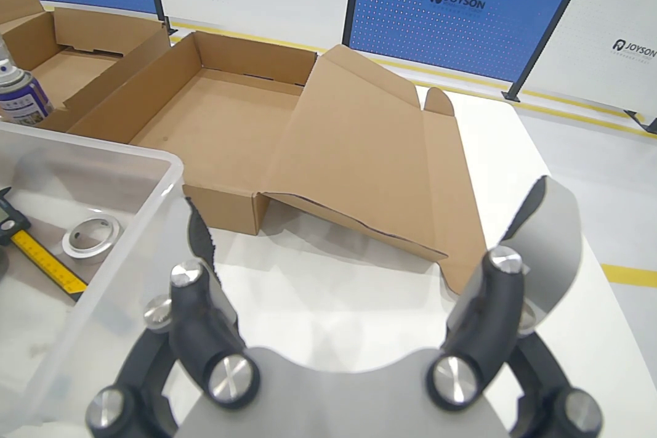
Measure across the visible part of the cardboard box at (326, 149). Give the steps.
True size ~ 47.9 cm
Endpoints: (113, 93), (471, 188)
Apparent size = sqrt((471 - 113)**2 + (188 - 93)**2) = 370 px
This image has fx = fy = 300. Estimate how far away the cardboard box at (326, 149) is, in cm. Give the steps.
Distance = focal length * true size / apparent size = 300 * 47.9 / 370 = 38.8 cm
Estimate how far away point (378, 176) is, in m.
0.355
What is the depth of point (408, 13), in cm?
216.6
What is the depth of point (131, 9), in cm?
231.3
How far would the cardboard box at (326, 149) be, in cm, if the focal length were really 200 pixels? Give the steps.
Distance = focal length * true size / apparent size = 200 * 47.9 / 370 = 25.9 cm
